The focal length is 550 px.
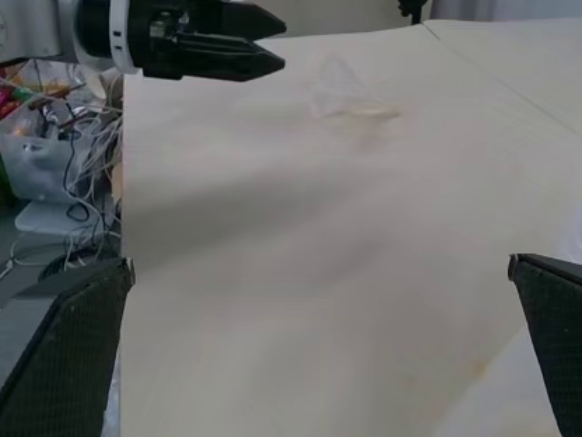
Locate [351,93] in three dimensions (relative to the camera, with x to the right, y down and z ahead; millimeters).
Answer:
(61, -127, 560)

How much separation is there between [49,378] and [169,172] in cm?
37.1

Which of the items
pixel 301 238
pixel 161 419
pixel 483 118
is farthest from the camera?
pixel 483 118

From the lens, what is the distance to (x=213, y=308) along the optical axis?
0.312m

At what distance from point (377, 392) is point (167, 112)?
361 millimetres

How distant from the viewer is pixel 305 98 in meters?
0.550

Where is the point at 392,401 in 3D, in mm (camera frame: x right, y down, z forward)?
(48, 86, 258)

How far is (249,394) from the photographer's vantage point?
263mm

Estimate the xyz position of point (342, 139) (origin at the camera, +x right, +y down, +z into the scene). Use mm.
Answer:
(44, -69, 482)

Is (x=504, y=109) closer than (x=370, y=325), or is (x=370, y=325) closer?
(x=370, y=325)

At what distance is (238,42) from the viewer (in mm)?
356

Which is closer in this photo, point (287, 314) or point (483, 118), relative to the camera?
point (287, 314)

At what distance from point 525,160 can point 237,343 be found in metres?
0.301

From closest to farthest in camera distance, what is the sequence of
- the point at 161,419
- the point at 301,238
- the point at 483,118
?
1. the point at 161,419
2. the point at 301,238
3. the point at 483,118

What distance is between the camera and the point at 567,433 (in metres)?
0.083

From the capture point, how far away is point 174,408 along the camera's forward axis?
0.258 metres

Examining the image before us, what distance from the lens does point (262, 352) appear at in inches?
11.20

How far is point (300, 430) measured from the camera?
0.246 metres

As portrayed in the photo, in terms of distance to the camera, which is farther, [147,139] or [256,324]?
[147,139]

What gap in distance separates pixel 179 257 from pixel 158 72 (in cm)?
12.6

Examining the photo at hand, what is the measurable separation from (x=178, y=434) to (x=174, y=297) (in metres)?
0.091

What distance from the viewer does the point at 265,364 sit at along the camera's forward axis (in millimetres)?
277

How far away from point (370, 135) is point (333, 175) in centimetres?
8.0
